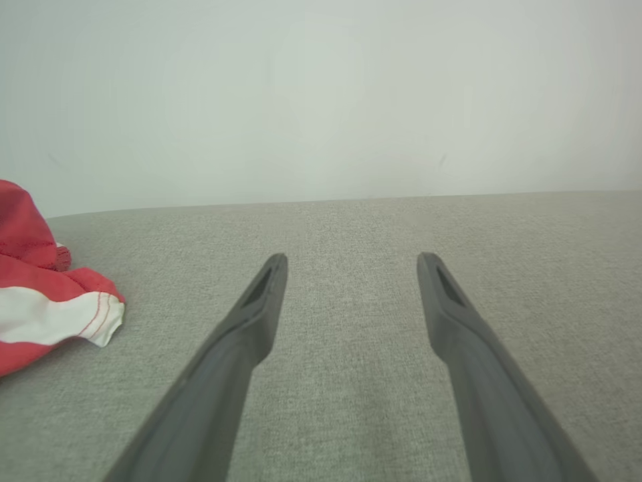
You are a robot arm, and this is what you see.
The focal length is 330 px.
Query: What is the distance between the camera and the point at (542, 124)?
Result: approx. 50.6 cm
Query: Please tell me the depth of the pale wall @ (348, 100) as seen from the camera.
Result: approx. 47.5 cm
Query: Give me the range from the camera to the point at (485, 35).
Result: approx. 44.4 cm
Query: How much extra distance from the camera does the point at (454, 142) have compared with the point at (280, 369)?
Result: approx. 34.4 cm
Query: Please tell me the depth of the point at (310, 288) as seen from the camera.
Result: approx. 22.4 cm
Query: Please report the distance between the lens and the point at (638, 456).
Result: approx. 12.1 cm
Query: How far is the point at (420, 428) from me, looking through this camera?
Result: approx. 13.9 cm
Query: Find the distance between the point at (280, 369) and the pale wall @ (348, 100).
Result: approx. 41.3 cm
